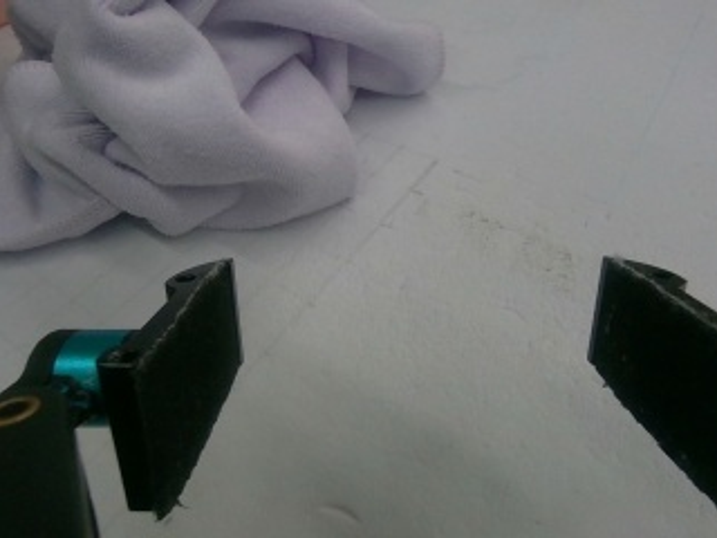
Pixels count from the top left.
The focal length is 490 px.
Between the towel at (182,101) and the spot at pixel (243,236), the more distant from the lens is the spot at pixel (243,236).
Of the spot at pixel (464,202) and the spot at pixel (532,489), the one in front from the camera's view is the spot at pixel (532,489).
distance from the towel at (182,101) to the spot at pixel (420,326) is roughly 0.108 meters
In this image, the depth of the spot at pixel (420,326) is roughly 0.167 meters.
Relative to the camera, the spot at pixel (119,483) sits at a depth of 0.139 meters.
